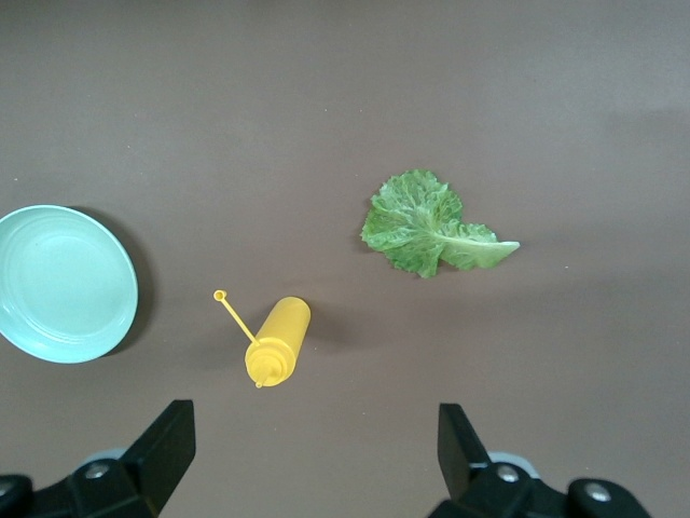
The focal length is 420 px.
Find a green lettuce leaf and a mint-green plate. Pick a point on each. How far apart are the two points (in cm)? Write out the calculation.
Green lettuce leaf: at (413, 223), depth ≈ 48.4 cm
Mint-green plate: at (68, 277), depth ≈ 52.2 cm
Difference across the image ≈ 43.3 cm
Depth difference = 52.2 - 48.4 = 3.8 cm
Total distance = sqrt(difference across the image^2 + depth difference^2) = sqrt(43.3^2 + 3.8^2) = 43.5 cm
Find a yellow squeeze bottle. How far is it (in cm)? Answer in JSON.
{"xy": [272, 355], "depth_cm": 37.9}
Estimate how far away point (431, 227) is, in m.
0.48
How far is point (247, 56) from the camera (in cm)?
47.0
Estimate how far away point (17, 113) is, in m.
0.49
